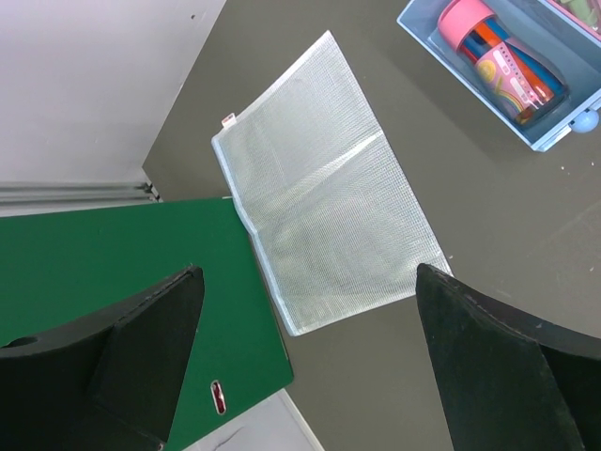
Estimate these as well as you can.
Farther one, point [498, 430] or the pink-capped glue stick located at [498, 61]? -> the pink-capped glue stick located at [498, 61]
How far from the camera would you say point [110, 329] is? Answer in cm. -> 8.4 centimeters
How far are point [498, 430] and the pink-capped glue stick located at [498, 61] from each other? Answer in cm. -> 31.5 centimeters
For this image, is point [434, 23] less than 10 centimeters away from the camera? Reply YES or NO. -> NO
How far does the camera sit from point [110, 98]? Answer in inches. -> 21.4 inches
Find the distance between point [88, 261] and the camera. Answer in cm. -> 38.7 centimeters
